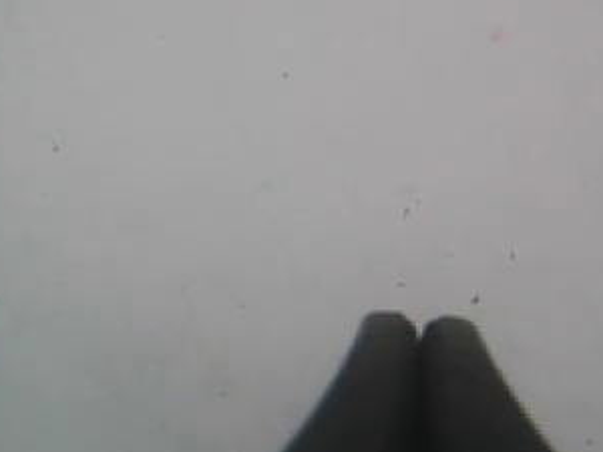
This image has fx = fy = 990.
Tell me how far into the scene the spot at pixel (394, 29) sits, measured from the camera. Report lengths in inches.
10.1 inches.
Tell me the distance from the viewpoint to the spot at pixel (336, 228). Report lengths in inches.
9.9 inches.
What is the depth value of the spot at pixel (37, 302) in inches?
10.0 inches.
Using depth, how far is the spot at pixel (336, 228) from the spot at pixel (567, 89) in inches?
2.8 inches.
Camera-to-spot at pixel (218, 256) range in inches?
10.0 inches.
Distance of the spot at pixel (567, 89) from the lens in inches?
9.9 inches.
i need the depth for the spot at pixel (139, 125)
Report lengths in inches.
10.2 inches.
Let me know the depth of the spot at pixel (539, 21). Report lengths in inches.
10.0 inches.
